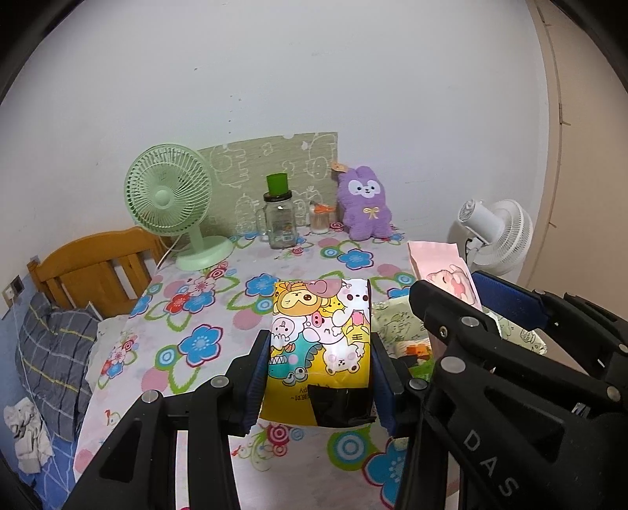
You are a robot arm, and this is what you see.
Q1. Suppose the green desk fan got nudged directly away from the yellow cartoon tissue pack. Would it move to the right or left in the image?
A1. Left.

Q2. If the purple plush bunny rolls and bumps the green desk fan, does the green desk fan get pushed left or right as the camera sees it?
A2. Left.

Q3. Compared with the yellow cartoon tissue pack, is the purple plush bunny the object that calls for a wider grip from the robot hand?
A3. Yes.

Q4. Of the green desk fan and the purple plush bunny, is the purple plush bunny the one that isn't nearer the camera?
A4. Yes.

Q5. If the yellow cartoon tissue pack were laid flat and centered on top of the purple plush bunny, would it overhang the edges?
A5. No.

